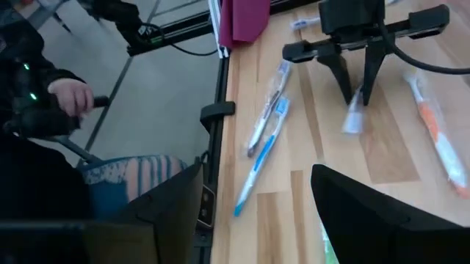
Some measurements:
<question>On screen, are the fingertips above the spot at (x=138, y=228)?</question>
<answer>Yes.</answer>
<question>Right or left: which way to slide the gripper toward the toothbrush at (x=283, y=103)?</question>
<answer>Right.</answer>
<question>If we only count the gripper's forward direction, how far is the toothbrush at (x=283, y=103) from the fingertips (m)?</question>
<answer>0.254 m.</answer>
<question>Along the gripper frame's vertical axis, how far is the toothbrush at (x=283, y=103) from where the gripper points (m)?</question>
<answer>0.029 m down.</answer>
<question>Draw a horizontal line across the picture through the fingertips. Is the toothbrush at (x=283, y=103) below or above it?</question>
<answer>Above.</answer>
